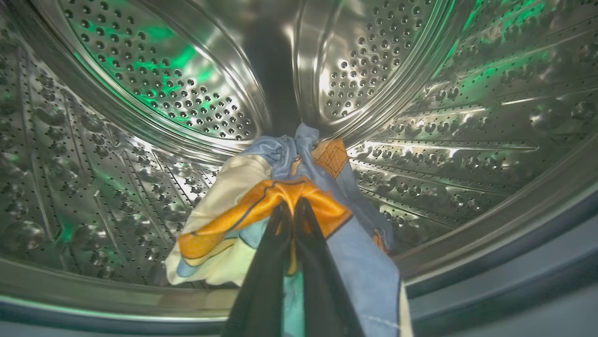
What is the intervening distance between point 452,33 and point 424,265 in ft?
0.817

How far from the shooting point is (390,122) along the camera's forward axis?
314 millimetres

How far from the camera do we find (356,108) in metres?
0.338

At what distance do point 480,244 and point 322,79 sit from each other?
253 mm

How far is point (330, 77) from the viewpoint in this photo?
1.024 ft

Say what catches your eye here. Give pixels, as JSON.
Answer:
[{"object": "clothes", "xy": [226, 211]}]

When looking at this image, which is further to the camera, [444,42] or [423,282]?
[444,42]

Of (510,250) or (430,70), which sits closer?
(510,250)

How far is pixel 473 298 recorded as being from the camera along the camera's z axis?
0.113 metres

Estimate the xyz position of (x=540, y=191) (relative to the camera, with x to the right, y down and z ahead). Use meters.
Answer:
(0.126, 0.014, 0.113)

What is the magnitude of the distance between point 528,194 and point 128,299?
24.3 centimetres

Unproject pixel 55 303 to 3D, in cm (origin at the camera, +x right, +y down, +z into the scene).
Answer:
(-13.5, 7.8, 12.0)

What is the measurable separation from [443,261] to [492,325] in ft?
0.118

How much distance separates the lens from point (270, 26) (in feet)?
0.808

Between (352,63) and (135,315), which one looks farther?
(352,63)

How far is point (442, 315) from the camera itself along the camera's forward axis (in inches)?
4.72

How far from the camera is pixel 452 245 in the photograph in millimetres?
138

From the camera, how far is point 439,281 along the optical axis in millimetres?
128
